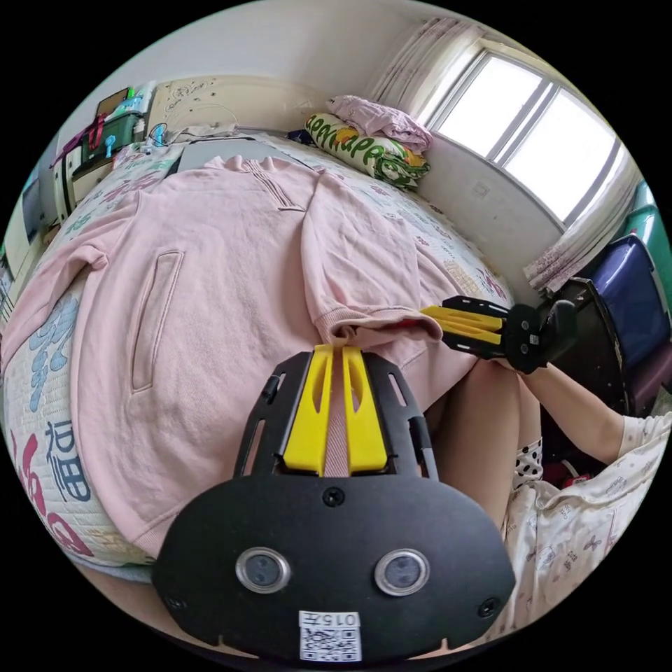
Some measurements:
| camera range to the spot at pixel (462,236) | 158 centimeters. |
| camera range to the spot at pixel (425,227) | 107 centimeters. |
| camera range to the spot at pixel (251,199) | 45 centimeters. |
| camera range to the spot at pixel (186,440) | 17 centimeters. |
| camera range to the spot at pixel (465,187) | 145 centimeters. |
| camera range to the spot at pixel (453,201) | 163 centimeters. |
